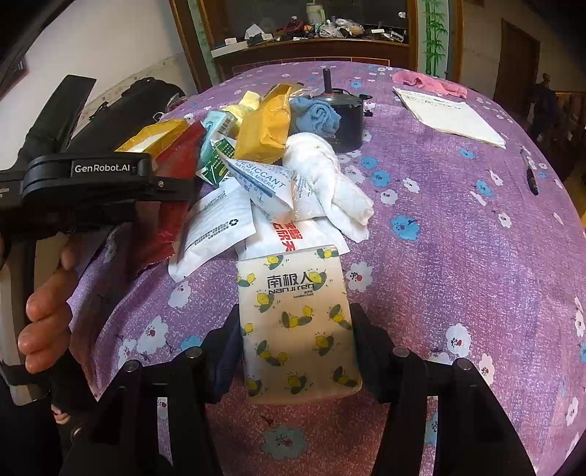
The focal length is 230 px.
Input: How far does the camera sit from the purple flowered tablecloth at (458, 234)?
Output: Roughly 14.0cm from the viewpoint.
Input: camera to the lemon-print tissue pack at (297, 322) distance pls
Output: Roughly 9.8cm.
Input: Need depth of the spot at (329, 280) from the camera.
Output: That's 10.6cm.
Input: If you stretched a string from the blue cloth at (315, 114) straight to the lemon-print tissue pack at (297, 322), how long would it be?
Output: Around 15.8cm.
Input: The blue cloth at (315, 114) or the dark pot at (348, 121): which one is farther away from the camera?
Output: It would be the dark pot.
